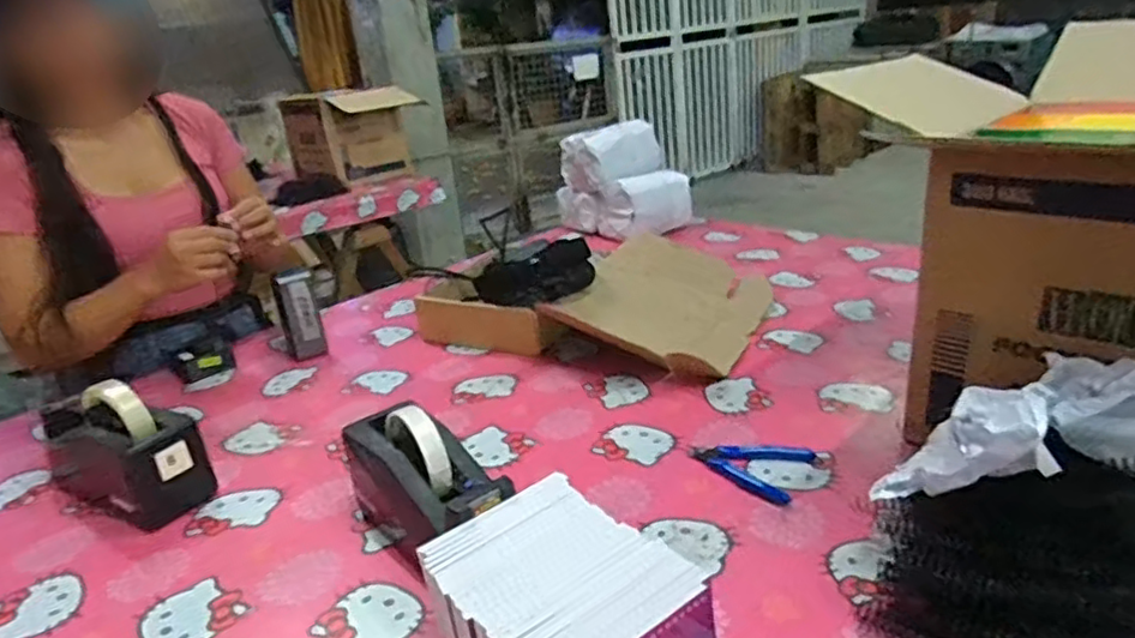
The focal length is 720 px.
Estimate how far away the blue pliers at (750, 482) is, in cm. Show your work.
Edges: (690, 454), (818, 461)
True size parallel to the image plane ≈ 12.7 cm
Size in the image = √((818 − 690)² + (461 − 454)²) = 128 px
Distance = focal length × true size / size in the image = 720 × 12.7 / 128 = 71.4 cm
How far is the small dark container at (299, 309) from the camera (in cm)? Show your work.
Edges: (289, 270), (309, 359)
True size parallel to the image plane ≈ 13.8 cm
Size in the image = √((309 − 289)² + (359 − 270)²) = 91 px
Distance = focal length × true size / size in the image = 720 × 13.8 / 91 = 109.2 cm
